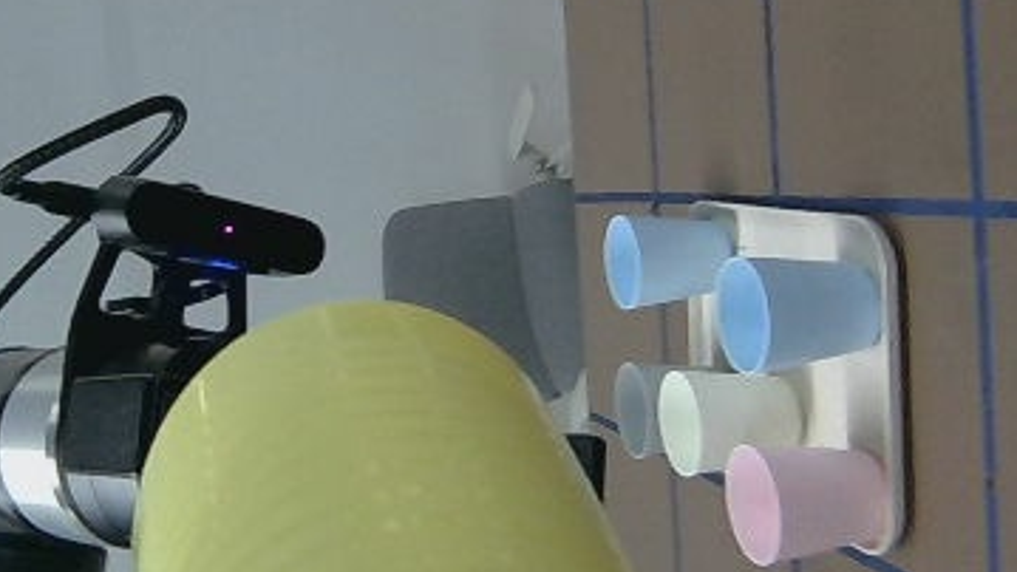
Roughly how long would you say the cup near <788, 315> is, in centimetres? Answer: 9.9 centimeters
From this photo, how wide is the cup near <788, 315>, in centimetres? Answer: 6.6 centimeters
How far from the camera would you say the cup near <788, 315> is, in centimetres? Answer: 81.4 centimeters
